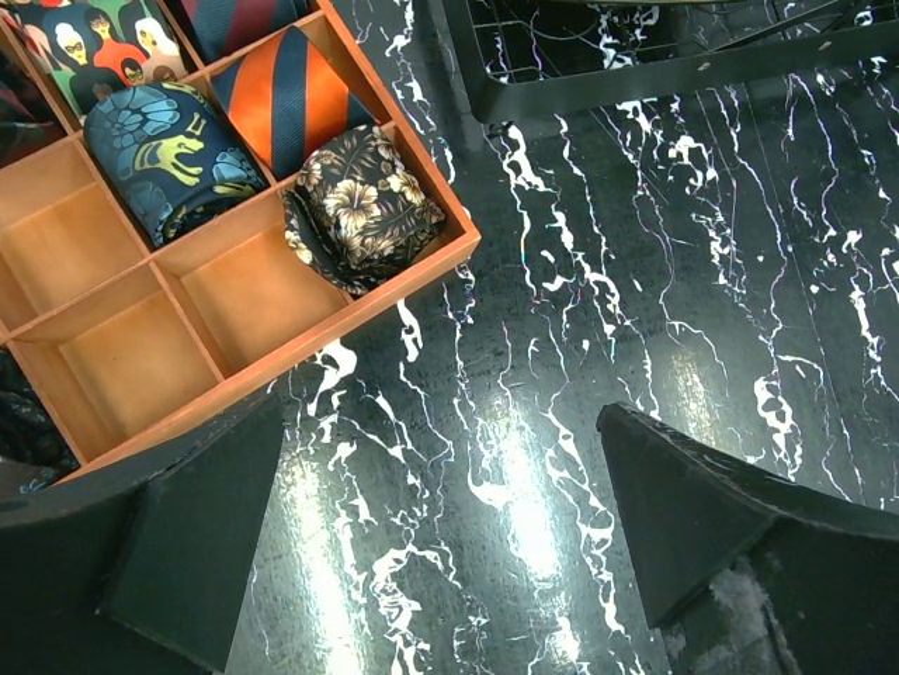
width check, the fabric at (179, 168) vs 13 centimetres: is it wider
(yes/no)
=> No.
